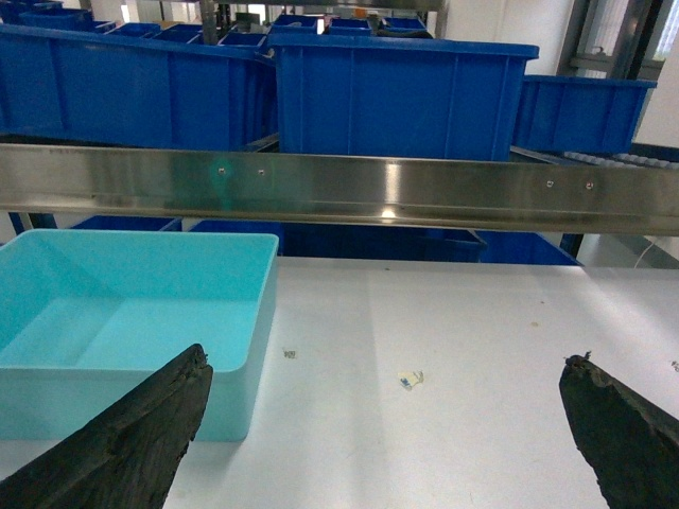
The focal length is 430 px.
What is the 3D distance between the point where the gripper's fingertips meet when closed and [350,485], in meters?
0.31

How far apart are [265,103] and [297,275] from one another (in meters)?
0.37

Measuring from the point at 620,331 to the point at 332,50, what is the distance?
53.6 cm

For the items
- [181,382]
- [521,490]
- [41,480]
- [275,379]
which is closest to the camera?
[41,480]

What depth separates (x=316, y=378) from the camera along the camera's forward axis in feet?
1.52

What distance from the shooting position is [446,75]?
0.56 m

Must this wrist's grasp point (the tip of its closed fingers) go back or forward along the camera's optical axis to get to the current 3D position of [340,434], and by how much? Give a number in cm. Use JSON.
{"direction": "forward", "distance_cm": 30.2}

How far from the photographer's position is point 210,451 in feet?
1.25

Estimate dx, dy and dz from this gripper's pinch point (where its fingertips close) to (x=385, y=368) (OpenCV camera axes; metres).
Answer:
(0.037, 0.098, 0.379)

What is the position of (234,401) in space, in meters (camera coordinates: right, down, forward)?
(-0.093, 0.118, 0.359)

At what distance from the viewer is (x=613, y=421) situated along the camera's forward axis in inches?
3.27

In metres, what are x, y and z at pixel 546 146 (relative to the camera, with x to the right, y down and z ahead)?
(0.490, -0.279, 1.025)

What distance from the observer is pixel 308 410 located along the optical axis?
42.5 centimetres

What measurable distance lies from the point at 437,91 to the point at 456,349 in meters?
0.34

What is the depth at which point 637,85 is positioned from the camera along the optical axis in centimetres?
93.8

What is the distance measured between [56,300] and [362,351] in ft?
1.34

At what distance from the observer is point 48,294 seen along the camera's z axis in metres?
0.55

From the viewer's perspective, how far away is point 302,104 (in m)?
0.58

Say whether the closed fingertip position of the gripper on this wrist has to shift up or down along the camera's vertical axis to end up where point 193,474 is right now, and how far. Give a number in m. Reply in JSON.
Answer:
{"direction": "down", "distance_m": 0.160}

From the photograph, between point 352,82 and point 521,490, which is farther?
point 352,82

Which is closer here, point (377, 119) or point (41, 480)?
point (41, 480)

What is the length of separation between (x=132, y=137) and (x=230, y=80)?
20.8 cm

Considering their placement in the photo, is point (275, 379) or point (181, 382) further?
point (275, 379)

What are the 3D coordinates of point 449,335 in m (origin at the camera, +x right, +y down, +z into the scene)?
(0.131, 0.093, 0.535)

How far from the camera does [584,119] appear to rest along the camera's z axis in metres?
1.00

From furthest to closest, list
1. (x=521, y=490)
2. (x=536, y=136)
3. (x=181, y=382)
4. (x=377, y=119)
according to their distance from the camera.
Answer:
(x=536, y=136), (x=377, y=119), (x=521, y=490), (x=181, y=382)

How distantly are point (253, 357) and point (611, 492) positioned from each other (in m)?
0.33
